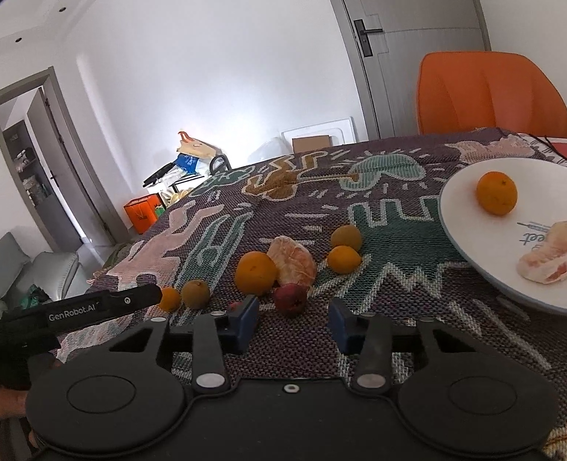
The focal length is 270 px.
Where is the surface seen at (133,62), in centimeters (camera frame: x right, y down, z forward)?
(-120.4, -133.7, 164.0)

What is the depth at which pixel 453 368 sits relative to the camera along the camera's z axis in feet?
0.17

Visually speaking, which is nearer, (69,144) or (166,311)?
(166,311)

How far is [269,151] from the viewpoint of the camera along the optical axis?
5.413 feet

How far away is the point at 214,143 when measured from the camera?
1926 mm

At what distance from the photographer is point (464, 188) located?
0.21m

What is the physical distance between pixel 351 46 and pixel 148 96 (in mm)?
1544

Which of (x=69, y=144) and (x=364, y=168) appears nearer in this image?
(x=364, y=168)

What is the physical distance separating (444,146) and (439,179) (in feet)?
0.36

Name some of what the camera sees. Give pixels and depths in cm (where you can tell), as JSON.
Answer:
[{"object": "orange chair", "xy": [491, 96], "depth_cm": 51.4}, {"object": "plate", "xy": [464, 229], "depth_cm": 18.0}, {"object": "dark red fruit", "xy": [290, 299], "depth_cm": 19.7}, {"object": "peeled segment", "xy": [548, 257]}]

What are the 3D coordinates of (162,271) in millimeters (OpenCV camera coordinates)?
(-147, 49, 309)

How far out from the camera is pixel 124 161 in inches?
89.04

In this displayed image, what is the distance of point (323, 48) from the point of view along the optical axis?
1.34m

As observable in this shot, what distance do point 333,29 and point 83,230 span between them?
3226mm

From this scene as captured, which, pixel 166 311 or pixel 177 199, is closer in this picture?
pixel 166 311

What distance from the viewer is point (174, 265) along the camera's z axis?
1.024 feet

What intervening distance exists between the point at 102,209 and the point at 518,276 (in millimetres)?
3044

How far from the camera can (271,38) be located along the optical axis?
1.38 m
